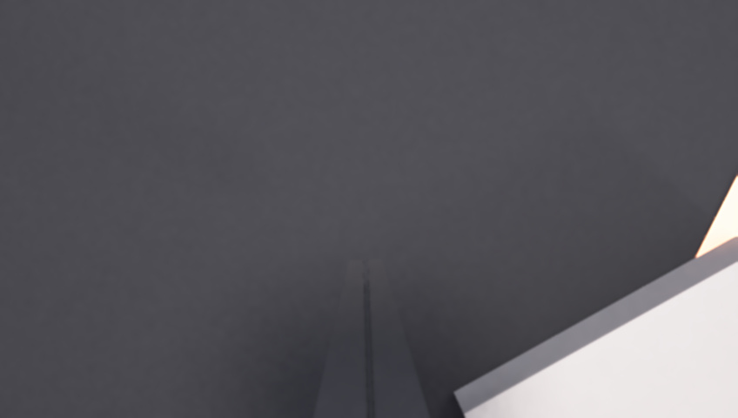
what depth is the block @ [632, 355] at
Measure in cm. About 10.0 cm.
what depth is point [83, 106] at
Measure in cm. About 14.7 cm.
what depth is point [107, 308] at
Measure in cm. About 13.5 cm.
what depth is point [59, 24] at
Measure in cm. About 15.3 cm.
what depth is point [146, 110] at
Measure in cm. About 14.5 cm.
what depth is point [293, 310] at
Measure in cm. About 13.1 cm.
